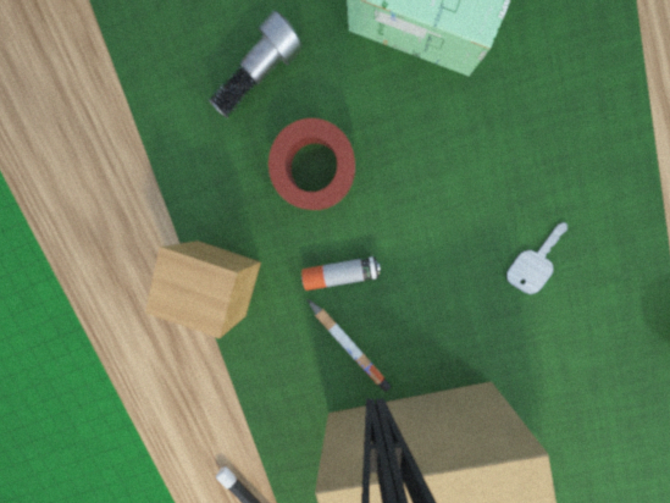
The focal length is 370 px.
the roll of tape at (289, 149) ahead of fingertips along the tool axis (centimeters) ... 11.5
fingertips to the block at (201, 287) along approach axis (centimeters) ... 7.5
the bolt at (259, 61) depth (centimeters) ... 21.1
the pen at (350, 347) z distance from camera (centimeters) ... 25.6
the box at (465, 480) side relative to gripper (left/right) ... right
